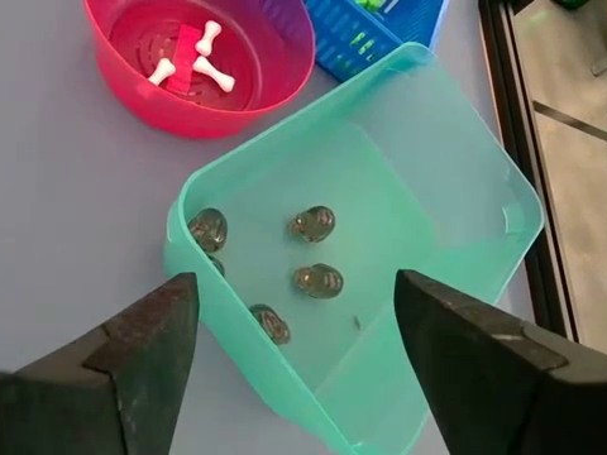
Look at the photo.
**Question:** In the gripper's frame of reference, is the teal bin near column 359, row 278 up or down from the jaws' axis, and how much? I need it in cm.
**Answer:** down: 5.9 cm

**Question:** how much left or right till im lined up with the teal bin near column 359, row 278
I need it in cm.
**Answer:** right: 5.0 cm

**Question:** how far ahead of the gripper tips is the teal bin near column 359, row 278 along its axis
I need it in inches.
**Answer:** 4.8 in

